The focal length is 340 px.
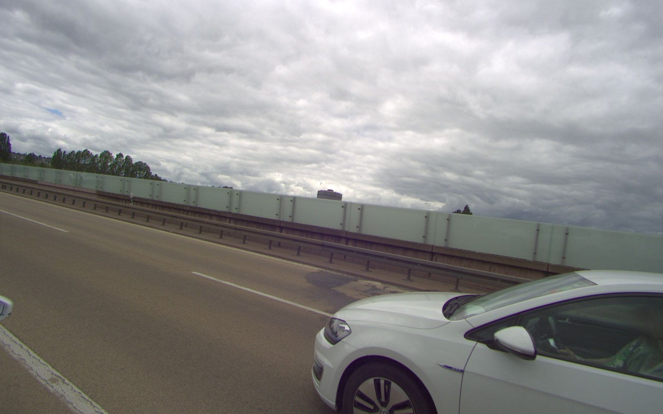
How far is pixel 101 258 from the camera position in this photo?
7346 millimetres

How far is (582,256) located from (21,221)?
16.8 meters

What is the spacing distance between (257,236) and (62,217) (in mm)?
8762

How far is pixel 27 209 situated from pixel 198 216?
748 cm

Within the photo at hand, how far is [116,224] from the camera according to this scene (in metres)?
14.6

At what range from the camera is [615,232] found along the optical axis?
8.19m

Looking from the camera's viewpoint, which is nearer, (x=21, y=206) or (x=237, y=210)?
(x=237, y=210)

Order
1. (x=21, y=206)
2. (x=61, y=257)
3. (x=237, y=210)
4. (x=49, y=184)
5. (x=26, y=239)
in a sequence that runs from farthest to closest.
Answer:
1. (x=49, y=184)
2. (x=21, y=206)
3. (x=237, y=210)
4. (x=26, y=239)
5. (x=61, y=257)

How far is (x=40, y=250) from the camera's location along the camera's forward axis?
287 inches

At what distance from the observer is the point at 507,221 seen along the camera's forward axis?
30.9 ft

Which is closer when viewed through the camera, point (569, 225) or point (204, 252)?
point (569, 225)

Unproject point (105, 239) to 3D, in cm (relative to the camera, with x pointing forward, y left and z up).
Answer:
(996, 664, -66)

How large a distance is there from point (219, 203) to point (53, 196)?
15.0 m

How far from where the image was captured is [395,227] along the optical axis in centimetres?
1112

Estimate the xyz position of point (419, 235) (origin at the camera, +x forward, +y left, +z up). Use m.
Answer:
(10.71, -2.70, -0.58)

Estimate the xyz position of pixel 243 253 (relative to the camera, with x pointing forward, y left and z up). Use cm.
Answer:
(1112, 290, -117)

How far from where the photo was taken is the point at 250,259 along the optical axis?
10112 mm

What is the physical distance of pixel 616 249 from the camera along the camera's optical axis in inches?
322

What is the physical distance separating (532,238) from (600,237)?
143cm

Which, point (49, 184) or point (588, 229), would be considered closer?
point (588, 229)

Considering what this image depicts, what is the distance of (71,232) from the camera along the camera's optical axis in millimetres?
10339

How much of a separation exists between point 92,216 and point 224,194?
6.95m

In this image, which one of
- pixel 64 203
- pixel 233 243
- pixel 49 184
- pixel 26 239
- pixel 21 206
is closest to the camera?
pixel 26 239
